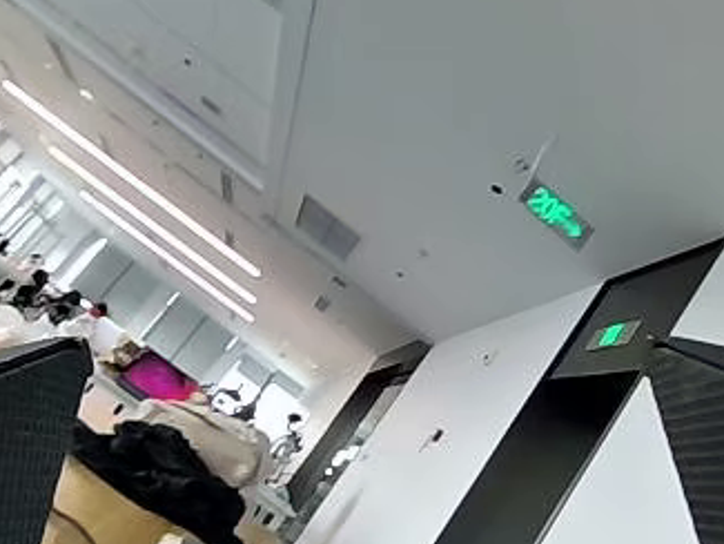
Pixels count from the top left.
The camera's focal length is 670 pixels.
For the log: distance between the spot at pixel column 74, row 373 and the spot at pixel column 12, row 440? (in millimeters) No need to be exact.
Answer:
roughly 17 mm
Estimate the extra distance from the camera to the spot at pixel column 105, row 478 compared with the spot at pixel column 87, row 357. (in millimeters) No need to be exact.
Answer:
roughly 996 mm
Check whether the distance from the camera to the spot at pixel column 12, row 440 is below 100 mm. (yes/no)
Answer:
yes
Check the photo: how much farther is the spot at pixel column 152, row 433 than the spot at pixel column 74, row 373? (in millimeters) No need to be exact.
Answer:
roughly 1183 mm
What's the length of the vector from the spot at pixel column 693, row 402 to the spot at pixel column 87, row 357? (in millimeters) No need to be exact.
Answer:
roughly 84 mm
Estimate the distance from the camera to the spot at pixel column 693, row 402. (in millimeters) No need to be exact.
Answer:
roughly 84 mm
